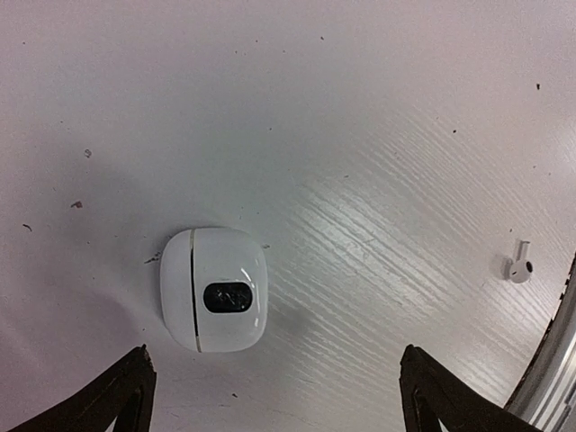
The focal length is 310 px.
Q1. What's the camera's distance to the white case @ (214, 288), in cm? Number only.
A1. 11.5

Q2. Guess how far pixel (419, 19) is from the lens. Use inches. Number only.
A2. 6.4

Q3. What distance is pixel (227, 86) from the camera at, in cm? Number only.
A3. 14.3

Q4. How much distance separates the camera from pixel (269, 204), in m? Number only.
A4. 0.144

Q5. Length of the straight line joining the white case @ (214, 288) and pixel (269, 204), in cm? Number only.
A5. 4.8

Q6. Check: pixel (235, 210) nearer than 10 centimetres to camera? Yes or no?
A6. No

